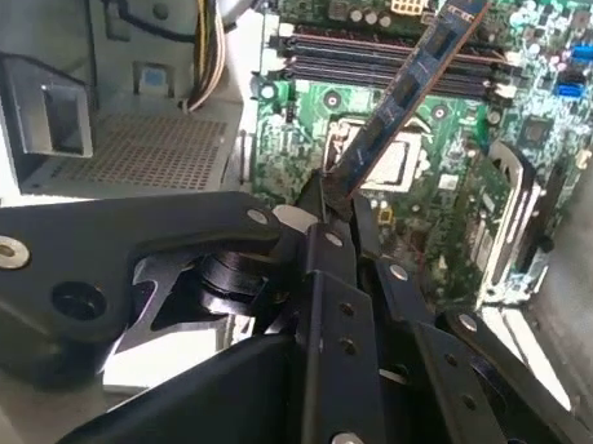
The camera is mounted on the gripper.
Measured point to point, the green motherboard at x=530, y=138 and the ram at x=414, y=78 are 25.2 centimeters apart.
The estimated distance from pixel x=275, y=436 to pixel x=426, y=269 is 36.7 centimeters.
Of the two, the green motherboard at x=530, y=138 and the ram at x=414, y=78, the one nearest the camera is the ram.
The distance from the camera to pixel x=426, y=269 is 41.8 centimeters.
